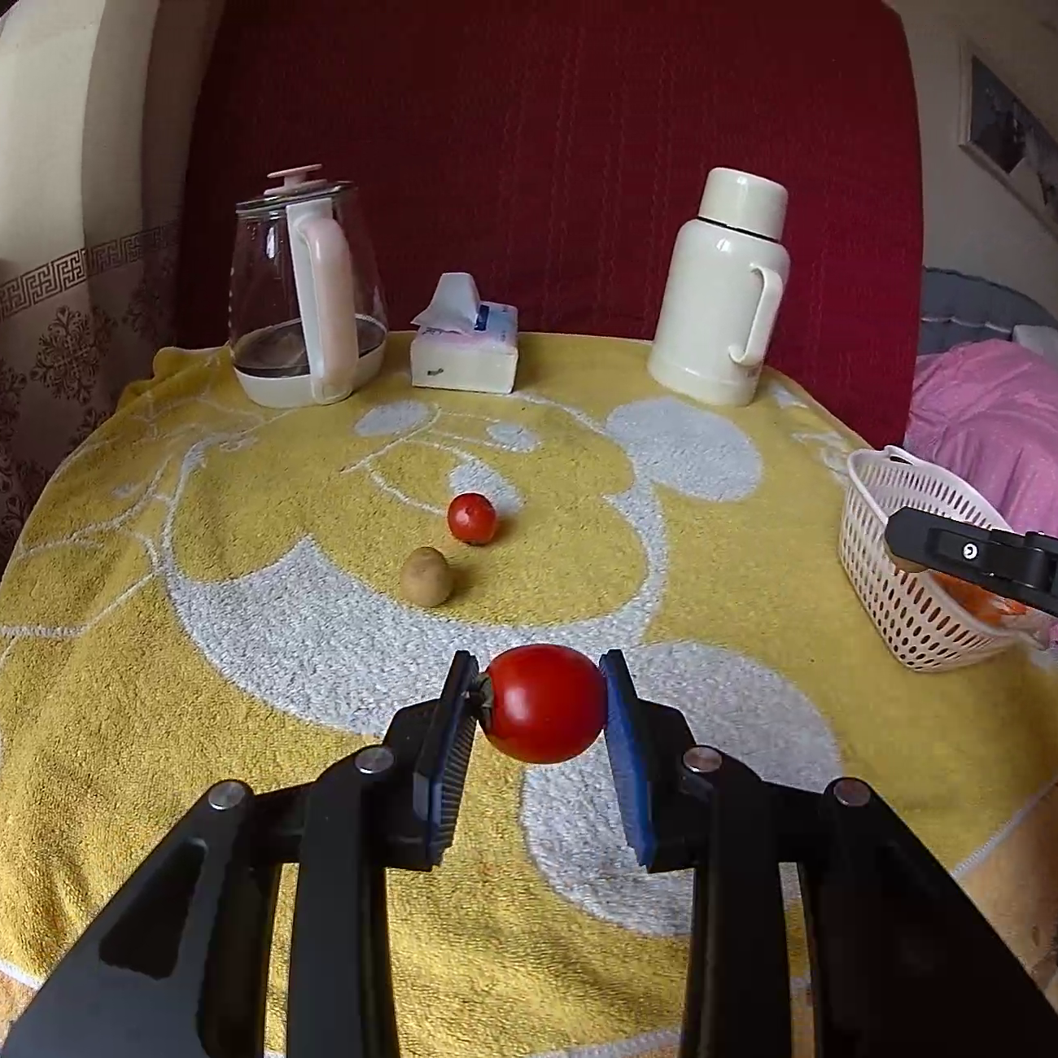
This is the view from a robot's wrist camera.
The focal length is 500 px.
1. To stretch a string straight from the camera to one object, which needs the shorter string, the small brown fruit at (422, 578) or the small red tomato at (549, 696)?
the small red tomato
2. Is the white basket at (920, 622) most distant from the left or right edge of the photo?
left
